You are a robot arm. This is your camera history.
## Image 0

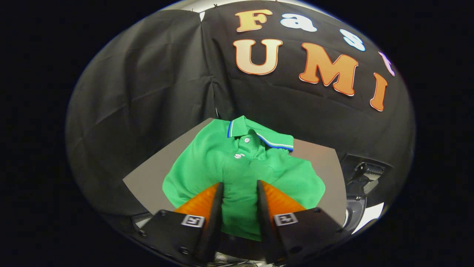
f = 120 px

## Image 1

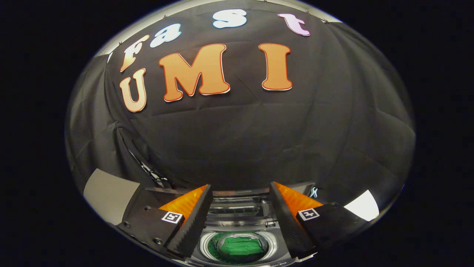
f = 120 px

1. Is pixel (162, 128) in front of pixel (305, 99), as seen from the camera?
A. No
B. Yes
A. No
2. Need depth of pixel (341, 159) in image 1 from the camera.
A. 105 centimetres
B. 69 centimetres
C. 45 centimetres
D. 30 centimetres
B. 69 centimetres
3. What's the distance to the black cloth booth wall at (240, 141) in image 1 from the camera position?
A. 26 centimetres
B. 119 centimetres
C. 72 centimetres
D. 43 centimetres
C. 72 centimetres
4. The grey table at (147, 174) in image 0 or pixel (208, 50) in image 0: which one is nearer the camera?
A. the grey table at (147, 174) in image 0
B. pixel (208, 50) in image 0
A. the grey table at (147, 174) in image 0
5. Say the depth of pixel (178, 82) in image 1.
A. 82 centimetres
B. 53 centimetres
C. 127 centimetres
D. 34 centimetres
B. 53 centimetres
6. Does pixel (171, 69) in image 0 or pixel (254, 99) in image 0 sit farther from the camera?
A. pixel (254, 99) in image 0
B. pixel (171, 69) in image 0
A. pixel (254, 99) in image 0
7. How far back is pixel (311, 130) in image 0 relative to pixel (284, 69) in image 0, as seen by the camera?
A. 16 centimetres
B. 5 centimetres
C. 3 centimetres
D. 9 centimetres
A. 16 centimetres
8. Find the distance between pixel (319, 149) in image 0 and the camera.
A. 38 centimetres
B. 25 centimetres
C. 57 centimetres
B. 25 centimetres
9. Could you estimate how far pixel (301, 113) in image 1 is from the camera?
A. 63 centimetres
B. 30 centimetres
A. 63 centimetres
